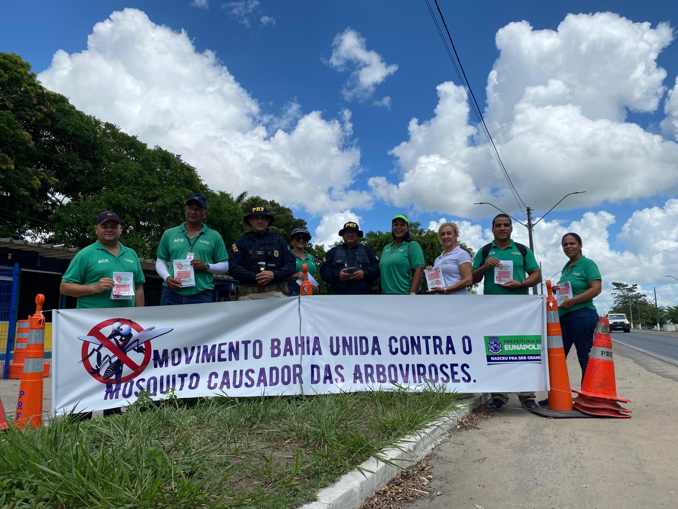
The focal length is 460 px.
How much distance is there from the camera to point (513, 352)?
15.2ft

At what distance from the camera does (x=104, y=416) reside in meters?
3.83

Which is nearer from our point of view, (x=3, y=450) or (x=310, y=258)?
(x=3, y=450)

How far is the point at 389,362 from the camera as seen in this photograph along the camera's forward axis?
444cm

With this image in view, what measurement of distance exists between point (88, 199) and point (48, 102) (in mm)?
4474

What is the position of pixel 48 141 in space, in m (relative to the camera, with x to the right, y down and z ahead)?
(-12.69, -4.90, 20.09)

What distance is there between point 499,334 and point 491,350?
18cm

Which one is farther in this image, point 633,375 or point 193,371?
point 633,375

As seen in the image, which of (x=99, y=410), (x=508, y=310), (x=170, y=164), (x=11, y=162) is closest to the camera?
(x=99, y=410)

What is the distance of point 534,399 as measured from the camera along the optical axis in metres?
4.73

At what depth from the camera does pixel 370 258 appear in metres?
5.77

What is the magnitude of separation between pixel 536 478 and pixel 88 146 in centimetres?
2321

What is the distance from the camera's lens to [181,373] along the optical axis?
417 cm

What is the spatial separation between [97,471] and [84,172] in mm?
22387

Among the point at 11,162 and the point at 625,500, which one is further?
the point at 11,162

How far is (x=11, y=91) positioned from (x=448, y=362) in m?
20.8

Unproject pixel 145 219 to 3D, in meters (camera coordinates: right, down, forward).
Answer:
(-9.01, -1.64, 21.48)

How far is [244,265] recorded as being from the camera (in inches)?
203

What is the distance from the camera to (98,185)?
850 inches

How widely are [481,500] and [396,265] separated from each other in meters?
3.07

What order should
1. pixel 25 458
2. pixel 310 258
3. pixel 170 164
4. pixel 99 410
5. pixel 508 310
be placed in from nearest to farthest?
1. pixel 25 458
2. pixel 99 410
3. pixel 508 310
4. pixel 310 258
5. pixel 170 164

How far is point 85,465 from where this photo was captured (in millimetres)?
2240

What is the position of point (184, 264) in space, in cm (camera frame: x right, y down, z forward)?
(-151, 10, 451)
